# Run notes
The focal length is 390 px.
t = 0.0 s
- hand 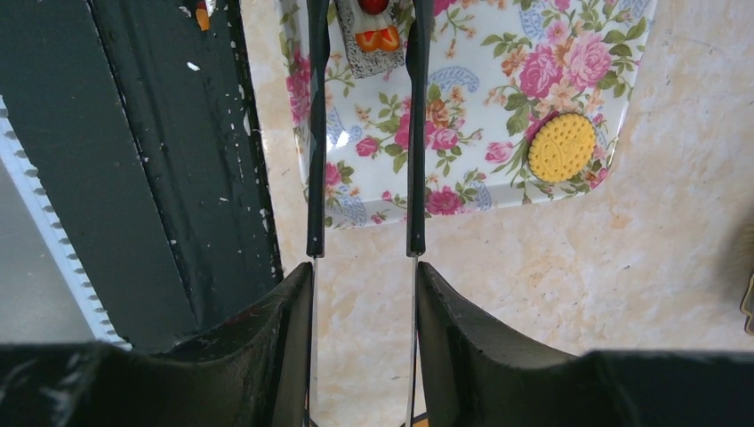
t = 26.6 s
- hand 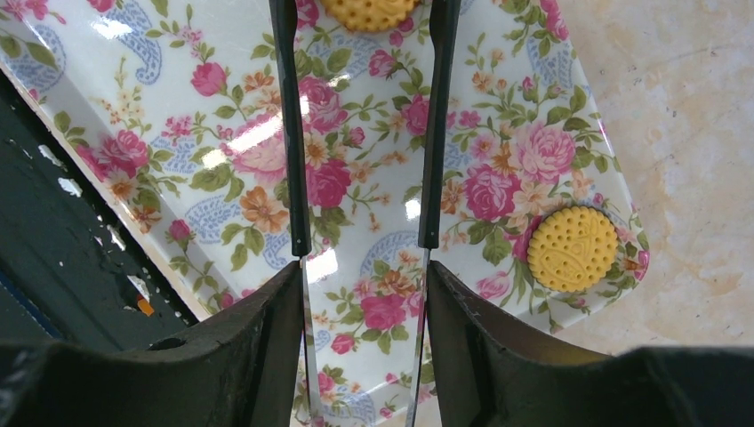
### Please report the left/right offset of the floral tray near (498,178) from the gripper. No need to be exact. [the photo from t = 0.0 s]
Something like 4 in to the right.

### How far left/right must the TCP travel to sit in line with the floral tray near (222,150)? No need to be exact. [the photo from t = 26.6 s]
Close to 3 in to the left.

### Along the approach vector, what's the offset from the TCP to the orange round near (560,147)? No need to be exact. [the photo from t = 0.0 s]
Close to 5 in.

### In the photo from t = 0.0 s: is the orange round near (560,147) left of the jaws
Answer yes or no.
No.

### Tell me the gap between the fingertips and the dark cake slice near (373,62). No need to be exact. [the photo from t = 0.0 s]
The gap is 4 in.

